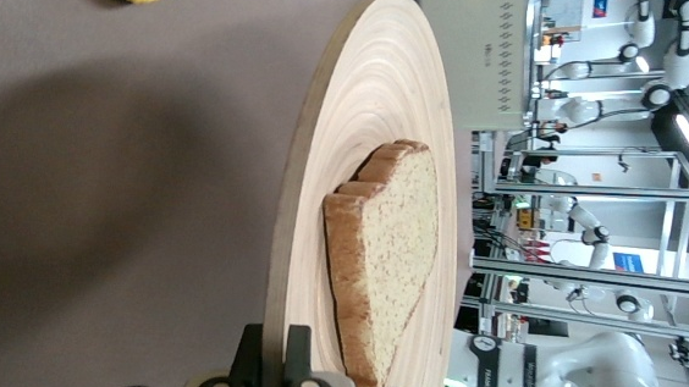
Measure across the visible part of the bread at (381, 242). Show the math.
True size ≈ 12.1 cm
Endpoints: (377, 149), (388, 372)
Apparent size = √((388 - 377)² + (372 - 149)²) = 223 px
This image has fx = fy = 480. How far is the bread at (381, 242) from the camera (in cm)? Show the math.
Depth = focal length × true size / apparent size = 480 × 12.1 / 223 = 26.0 cm
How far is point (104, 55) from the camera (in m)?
0.243
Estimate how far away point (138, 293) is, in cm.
27.1
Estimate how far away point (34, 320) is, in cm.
21.6
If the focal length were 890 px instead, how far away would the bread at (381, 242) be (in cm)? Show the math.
Depth = focal length × true size / apparent size = 890 × 12.1 / 223 = 48.3 cm
